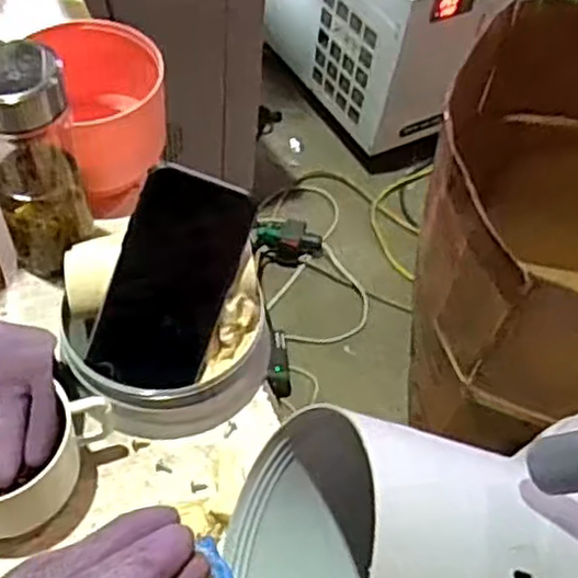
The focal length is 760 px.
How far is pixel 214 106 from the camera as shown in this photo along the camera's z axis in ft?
4.50

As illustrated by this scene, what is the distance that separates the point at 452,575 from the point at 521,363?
0.71 metres

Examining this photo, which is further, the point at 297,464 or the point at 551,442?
the point at 297,464

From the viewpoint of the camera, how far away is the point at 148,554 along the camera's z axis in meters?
0.26

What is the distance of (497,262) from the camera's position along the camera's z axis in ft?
2.90

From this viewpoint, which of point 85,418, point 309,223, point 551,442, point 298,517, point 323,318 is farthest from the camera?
point 309,223

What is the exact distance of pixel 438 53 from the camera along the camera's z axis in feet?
5.17

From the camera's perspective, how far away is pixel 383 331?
146.2cm

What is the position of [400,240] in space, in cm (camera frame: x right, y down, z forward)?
(23.5, -10.2, 163.6)

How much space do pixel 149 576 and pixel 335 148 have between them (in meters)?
1.63

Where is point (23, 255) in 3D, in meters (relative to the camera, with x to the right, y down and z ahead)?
(-0.232, -0.030, 0.655)

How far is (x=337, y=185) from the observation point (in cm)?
174.4

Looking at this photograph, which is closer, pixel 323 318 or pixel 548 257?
pixel 323 318

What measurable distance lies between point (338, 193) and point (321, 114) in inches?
10.24

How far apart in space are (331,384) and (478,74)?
0.59 meters

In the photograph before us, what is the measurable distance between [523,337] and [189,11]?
71.8 centimetres

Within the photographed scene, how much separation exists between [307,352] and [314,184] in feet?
1.53

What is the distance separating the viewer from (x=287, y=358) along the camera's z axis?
1.42 m

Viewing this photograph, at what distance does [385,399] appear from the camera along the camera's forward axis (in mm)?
1362

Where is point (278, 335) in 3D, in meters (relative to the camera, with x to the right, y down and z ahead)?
(-0.022, 0.088, 1.442)

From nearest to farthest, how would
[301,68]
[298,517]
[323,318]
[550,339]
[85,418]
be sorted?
[298,517], [85,418], [550,339], [323,318], [301,68]

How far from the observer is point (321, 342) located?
1.45 meters

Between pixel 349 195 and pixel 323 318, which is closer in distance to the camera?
pixel 323 318
